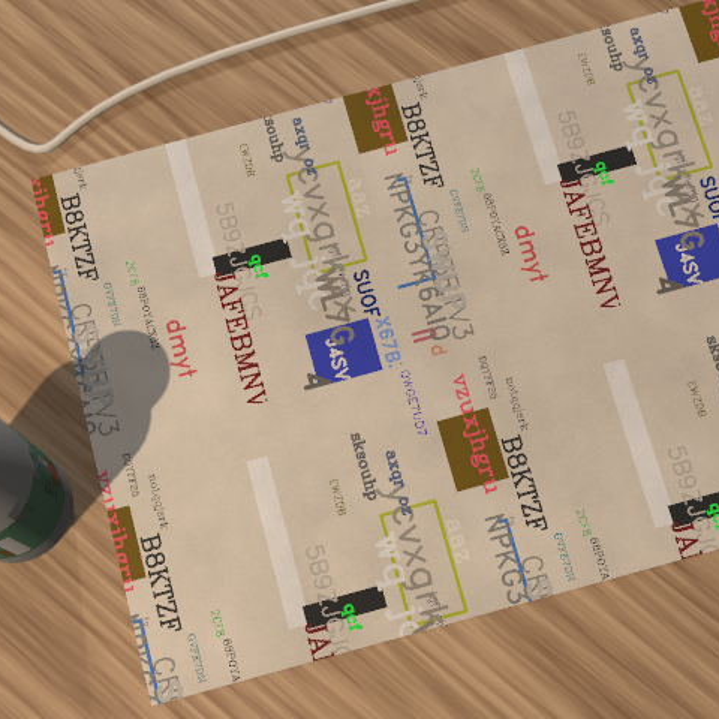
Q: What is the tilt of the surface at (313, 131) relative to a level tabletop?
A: ~0 degrees
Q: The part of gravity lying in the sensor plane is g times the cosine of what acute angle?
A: ~76 degrees
